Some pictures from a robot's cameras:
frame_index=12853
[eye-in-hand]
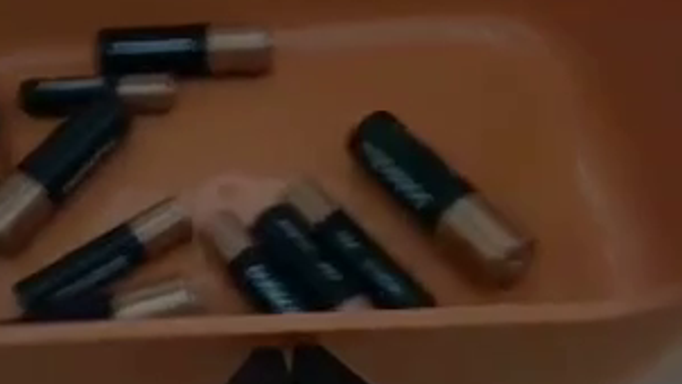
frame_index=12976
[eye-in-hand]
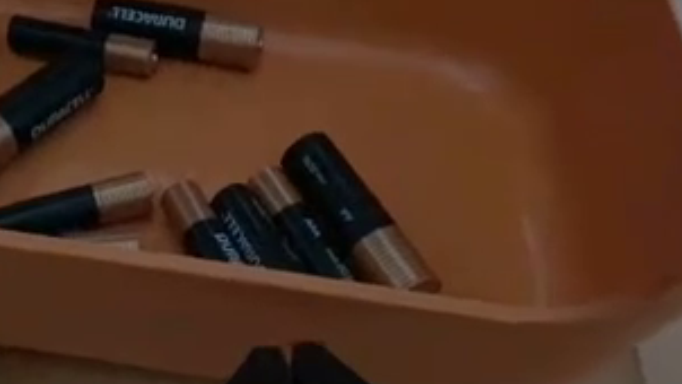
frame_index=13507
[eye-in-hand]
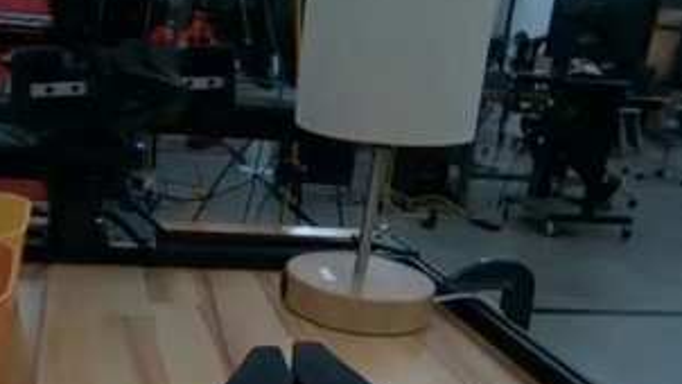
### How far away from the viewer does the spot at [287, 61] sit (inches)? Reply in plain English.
The camera sees the spot at [287, 61] at a depth of 56.9 inches.

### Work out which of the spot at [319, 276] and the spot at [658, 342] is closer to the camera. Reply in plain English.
Of the spot at [319, 276] and the spot at [658, 342], the lower depth value goes to the spot at [319, 276].

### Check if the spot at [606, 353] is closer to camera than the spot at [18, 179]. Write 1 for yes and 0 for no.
0

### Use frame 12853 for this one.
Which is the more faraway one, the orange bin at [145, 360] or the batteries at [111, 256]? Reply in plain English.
Seen from the camera, of the orange bin at [145, 360] and the batteries at [111, 256] the further one is the batteries.

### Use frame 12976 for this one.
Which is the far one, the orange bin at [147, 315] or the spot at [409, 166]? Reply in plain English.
Seen from the camera, of the orange bin at [147, 315] and the spot at [409, 166] the further one is the spot at [409, 166].

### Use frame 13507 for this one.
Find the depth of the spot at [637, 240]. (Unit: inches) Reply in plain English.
From where the picture was taken, the spot at [637, 240] is about 194.3 inches away.

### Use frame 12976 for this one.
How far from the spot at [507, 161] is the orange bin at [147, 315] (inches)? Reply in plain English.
The estimated distance from the spot at [507, 161] to the orange bin at [147, 315] is 4.8 inches.

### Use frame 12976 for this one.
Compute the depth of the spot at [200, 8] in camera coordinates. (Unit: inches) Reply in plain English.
In camera coordinates, the spot at [200, 8] has a depth of 9.0 inches.

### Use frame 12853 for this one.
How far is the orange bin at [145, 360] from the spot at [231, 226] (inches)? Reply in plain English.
Going straight from the orange bin at [145, 360] to the spot at [231, 226] covers 2.5 inches.

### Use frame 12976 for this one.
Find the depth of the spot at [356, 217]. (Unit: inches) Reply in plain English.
The depth at the spot at [356, 217] is 6.7 inches.

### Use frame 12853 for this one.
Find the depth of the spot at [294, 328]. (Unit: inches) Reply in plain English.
The photo places the spot at [294, 328] at a depth of 4.1 inches.

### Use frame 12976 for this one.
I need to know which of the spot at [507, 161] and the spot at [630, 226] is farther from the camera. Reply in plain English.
Of the spot at [507, 161] and the spot at [630, 226], the one farther from the camera is the spot at [507, 161].

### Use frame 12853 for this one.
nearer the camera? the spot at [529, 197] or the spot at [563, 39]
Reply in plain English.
The nearer to the camera, of the spot at [529, 197] and the spot at [563, 39], is the spot at [529, 197].

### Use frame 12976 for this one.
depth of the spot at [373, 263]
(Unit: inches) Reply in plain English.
The range from the camera to the spot at [373, 263] is 6.4 inches.

